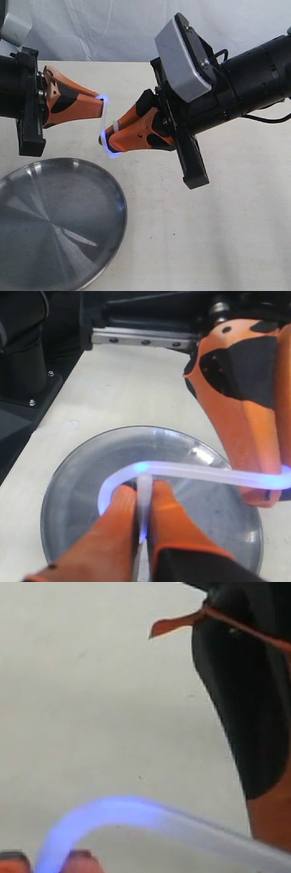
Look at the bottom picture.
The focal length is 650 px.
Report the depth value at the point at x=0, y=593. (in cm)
61 cm

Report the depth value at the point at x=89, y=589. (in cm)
63 cm

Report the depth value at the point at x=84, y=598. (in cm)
62 cm

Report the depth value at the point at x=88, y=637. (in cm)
58 cm

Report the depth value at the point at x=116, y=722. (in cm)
51 cm

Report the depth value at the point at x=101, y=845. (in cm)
43 cm

